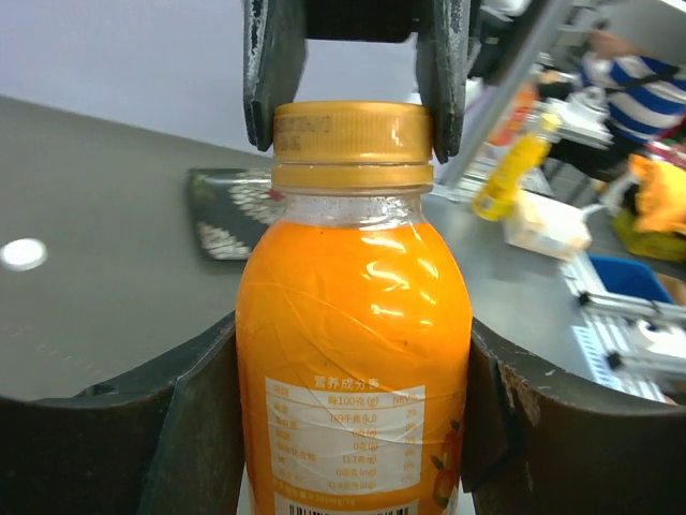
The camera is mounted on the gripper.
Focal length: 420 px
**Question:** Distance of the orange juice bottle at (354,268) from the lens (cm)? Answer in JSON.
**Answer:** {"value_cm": 8.8}

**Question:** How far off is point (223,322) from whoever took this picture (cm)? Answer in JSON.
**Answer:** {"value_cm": 12.2}

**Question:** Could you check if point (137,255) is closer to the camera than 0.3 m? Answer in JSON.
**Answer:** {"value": false}

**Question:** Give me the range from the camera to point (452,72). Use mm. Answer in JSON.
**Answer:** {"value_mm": 92}

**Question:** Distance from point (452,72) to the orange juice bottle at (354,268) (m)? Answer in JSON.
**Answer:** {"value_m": 0.049}

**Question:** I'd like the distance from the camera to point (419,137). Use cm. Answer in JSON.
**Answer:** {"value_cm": 9.6}

